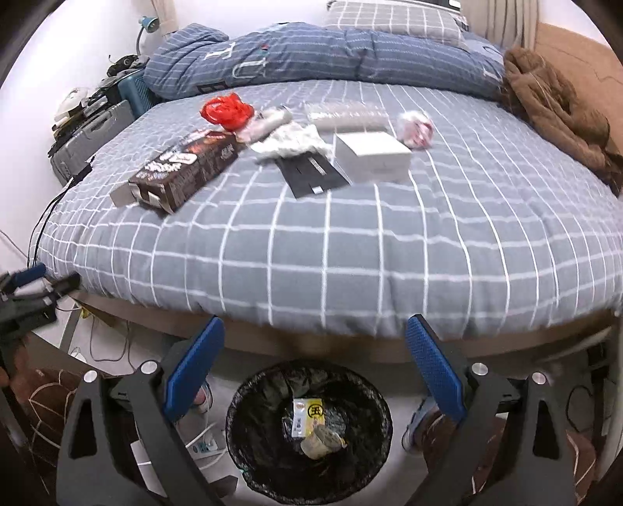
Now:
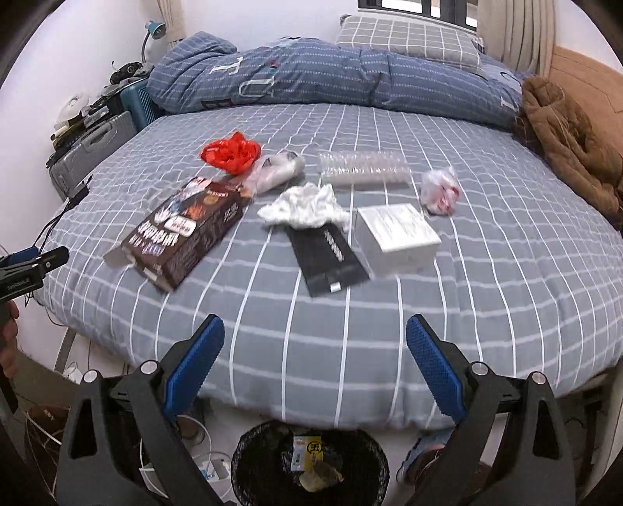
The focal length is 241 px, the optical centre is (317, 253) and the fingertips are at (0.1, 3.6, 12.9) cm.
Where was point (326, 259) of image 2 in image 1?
[310, 174]
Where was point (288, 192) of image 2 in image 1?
[277, 131]
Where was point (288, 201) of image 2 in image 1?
[277, 137]
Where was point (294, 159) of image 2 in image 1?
[283, 109]
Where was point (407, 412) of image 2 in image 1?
[397, 309]
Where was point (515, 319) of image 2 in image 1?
[498, 226]
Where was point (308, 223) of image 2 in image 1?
[294, 149]
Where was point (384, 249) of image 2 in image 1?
[359, 155]
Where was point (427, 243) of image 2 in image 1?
[400, 152]
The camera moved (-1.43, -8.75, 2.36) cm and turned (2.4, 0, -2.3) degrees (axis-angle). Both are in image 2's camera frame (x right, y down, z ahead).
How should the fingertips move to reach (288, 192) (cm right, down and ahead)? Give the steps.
Same point in image 1: (277, 131)
Lens distortion: too large to triangulate
Depth by eye ≈ 29.0 cm
Right of the camera ≈ -3.6 cm
Down from the camera ≈ -7.6 cm
Offset = (right, down, depth) - fingertips = (-3.6, -7.6, 29.0) - (0.1, 3.6, 12.9) = (-3.7, -11.2, 16.1) cm
Is that point where the fingertips would close? no
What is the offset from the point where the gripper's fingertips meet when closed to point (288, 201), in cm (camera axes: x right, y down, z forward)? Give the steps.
Same point in image 1: (277, 137)
Lens distortion: too large to triangulate
Depth by eye ≈ 28.9 cm
Right of the camera ≈ -3.5 cm
Down from the camera ≈ -6.4 cm
Offset = (right, down, depth) - fingertips = (-3.5, -6.4, 28.9) - (0.1, 3.6, 12.9) = (-3.6, -10.0, 16.0) cm
Is that point where the fingertips would close? no
